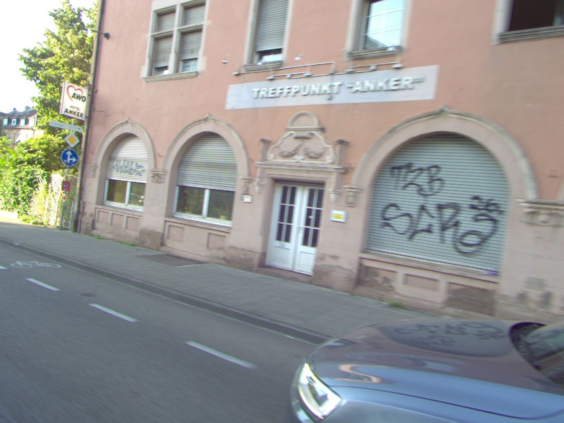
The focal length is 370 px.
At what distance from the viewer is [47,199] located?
15.0 metres

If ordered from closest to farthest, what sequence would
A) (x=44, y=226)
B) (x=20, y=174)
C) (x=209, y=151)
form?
(x=209, y=151), (x=44, y=226), (x=20, y=174)

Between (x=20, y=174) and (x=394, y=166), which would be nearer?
(x=394, y=166)

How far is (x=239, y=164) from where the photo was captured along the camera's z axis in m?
9.78

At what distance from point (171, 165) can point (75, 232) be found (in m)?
5.06

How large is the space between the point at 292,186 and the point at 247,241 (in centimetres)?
178

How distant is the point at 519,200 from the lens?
6.39 metres

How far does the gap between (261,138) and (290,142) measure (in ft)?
2.88

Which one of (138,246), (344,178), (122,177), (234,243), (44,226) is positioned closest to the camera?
(344,178)

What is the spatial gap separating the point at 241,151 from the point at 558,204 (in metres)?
6.86

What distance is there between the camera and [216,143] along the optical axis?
34.8ft

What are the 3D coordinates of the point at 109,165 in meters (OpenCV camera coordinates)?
(-6.12, -1.58, 13.29)

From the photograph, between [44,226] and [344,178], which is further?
[44,226]

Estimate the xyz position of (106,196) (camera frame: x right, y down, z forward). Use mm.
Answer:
(-6331, -497, 13429)

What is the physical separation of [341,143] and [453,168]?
7.59ft

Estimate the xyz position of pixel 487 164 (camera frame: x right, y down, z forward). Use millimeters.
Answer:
(3834, -835, 6929)

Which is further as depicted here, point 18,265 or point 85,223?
point 85,223

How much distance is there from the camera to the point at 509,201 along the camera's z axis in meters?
6.69

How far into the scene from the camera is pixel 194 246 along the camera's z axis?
10547 millimetres

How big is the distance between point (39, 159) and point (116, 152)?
8.20 m

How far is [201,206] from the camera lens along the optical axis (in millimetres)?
11062

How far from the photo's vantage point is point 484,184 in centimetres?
693

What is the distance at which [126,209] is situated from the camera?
12671mm
